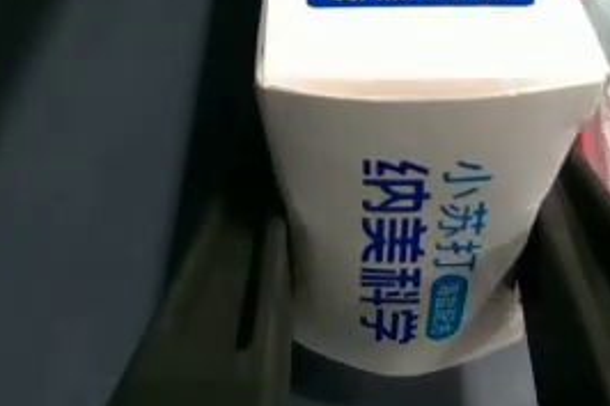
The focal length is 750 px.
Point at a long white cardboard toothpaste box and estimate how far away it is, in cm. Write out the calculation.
Position in the image: (432, 69)
Edge pixels: (260, 51), (599, 51)
Apparent size = 599 - 260 = 339 px
Real size ≈ 3.8 cm
Depth = focal length × real size / apparent size = 750 × 3.8 / 339 = 8.4 cm
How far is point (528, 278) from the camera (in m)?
0.101
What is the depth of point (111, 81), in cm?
20.0
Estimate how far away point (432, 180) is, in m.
0.089
